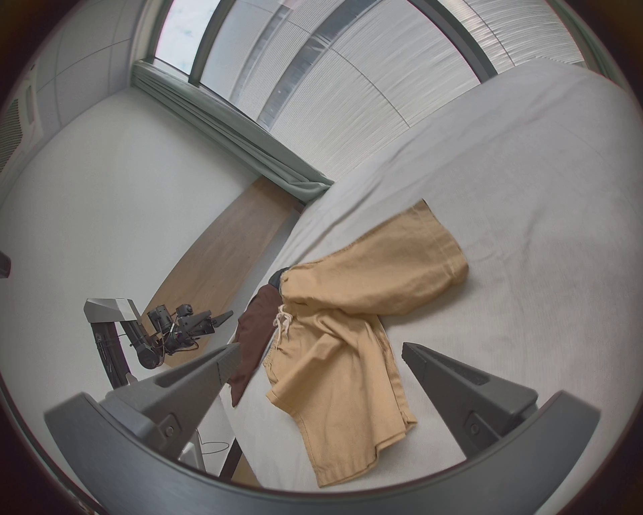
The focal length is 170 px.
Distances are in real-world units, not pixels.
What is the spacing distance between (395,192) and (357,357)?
1.416 ft

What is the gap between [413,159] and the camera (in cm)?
49.3

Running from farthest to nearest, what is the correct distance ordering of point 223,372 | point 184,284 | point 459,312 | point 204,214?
point 204,214, point 184,284, point 459,312, point 223,372

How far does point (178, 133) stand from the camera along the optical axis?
983mm

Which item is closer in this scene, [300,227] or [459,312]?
[459,312]

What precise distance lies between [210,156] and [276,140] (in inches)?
22.24

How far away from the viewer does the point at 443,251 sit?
217 millimetres

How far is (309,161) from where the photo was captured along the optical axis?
1.22 meters

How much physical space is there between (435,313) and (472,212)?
0.584ft

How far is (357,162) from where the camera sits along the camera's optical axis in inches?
43.18

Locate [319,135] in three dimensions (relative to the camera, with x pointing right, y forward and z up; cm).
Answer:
(-0.2, 105.9, 84.9)

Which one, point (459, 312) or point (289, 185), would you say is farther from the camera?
point (289, 185)

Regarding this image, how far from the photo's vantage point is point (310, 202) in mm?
1405

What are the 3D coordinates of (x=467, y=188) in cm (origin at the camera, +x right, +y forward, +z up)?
(27.7, 25.1, 13.0)

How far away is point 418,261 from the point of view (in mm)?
248

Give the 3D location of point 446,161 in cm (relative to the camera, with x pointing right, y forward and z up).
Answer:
(31.9, 34.4, 24.4)

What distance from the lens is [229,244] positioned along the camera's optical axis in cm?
105.0

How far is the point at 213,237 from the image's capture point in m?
1.00

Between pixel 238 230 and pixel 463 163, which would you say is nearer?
pixel 463 163

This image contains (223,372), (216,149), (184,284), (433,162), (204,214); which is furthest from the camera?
(216,149)

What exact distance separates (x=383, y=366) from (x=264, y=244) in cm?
112.4

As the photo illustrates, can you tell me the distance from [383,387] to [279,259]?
0.90 meters

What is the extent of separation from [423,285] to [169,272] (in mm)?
1170
